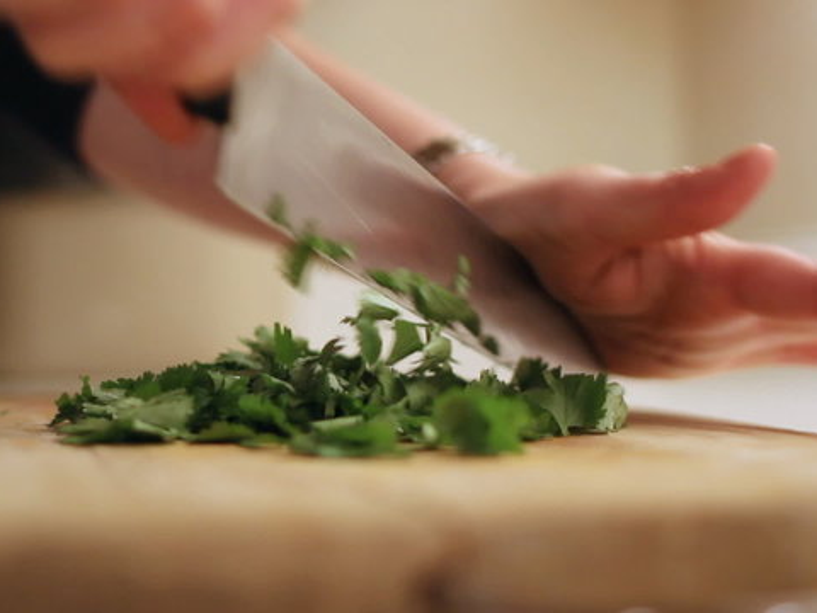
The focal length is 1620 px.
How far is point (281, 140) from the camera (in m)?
0.602
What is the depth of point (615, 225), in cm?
59.2
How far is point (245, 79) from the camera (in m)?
0.611
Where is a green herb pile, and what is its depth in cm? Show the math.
Pixel: (351, 385)
Edge pixels: (60, 401), (617, 385)
Size in pixels = sqrt((617 - 60)^2 + (401 - 385)^2) = 557 px
True size ≈ 18.6 cm
Distance = focal length * true size / size in pixels = 1620 * 18.6 / 557 = 54.1 cm
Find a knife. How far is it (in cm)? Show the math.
Pixel: (375, 205)
Edge pixels: (225, 96), (596, 368)
Size in pixels = sqrt((596 - 225)^2 + (368 - 96)^2) = 460 px
True size ≈ 17.2 cm
Distance = focal length * true size / size in pixels = 1620 * 17.2 / 460 = 60.6 cm
